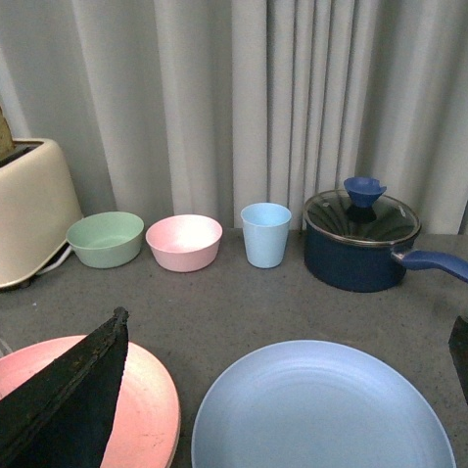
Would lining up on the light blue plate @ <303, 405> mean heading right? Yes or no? Yes
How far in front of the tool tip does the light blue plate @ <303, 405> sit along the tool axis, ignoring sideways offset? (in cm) About 17.9 cm
